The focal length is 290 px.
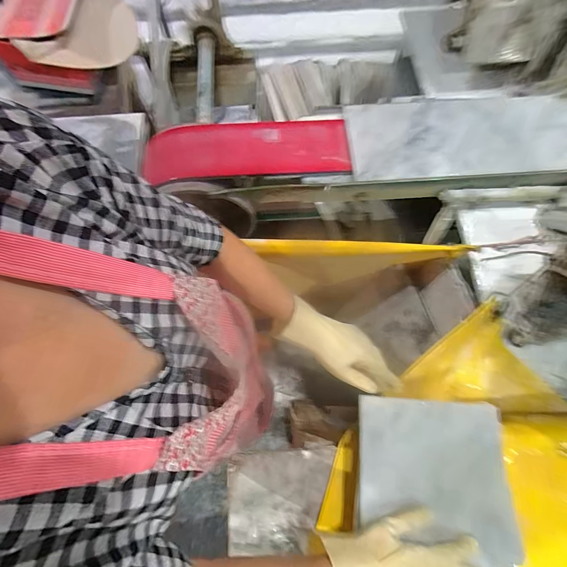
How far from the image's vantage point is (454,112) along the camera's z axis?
67.8 centimetres

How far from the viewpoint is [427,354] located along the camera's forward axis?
18.85 inches

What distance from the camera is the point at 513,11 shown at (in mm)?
686

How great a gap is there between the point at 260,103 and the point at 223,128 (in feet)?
2.129

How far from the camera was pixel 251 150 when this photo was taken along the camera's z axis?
637 mm

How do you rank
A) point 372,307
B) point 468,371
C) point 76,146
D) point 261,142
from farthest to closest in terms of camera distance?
point 372,307
point 261,142
point 468,371
point 76,146

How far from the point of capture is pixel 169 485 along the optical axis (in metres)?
0.217

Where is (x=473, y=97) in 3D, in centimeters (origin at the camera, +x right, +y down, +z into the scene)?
(45.8, -44.8, 71.2)

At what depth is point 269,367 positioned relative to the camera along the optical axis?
4.044 ft

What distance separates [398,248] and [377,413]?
1.049ft

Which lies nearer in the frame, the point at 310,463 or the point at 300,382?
the point at 310,463

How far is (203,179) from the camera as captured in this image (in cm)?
61.9

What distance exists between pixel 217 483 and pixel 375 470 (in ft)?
3.120

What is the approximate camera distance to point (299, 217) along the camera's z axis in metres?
0.921

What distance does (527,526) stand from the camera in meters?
0.429

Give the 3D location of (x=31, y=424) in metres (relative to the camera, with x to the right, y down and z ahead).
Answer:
(-0.135, 0.075, 0.157)

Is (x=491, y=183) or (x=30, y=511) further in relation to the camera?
(x=491, y=183)

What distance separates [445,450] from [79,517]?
43.7 centimetres

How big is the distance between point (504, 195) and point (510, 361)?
1.205 feet

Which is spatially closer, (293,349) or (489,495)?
(489,495)

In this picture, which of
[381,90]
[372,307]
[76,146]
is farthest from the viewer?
[381,90]

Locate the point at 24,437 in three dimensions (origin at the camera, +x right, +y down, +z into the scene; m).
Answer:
(-0.135, 0.080, 0.154)

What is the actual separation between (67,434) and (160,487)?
0.264ft
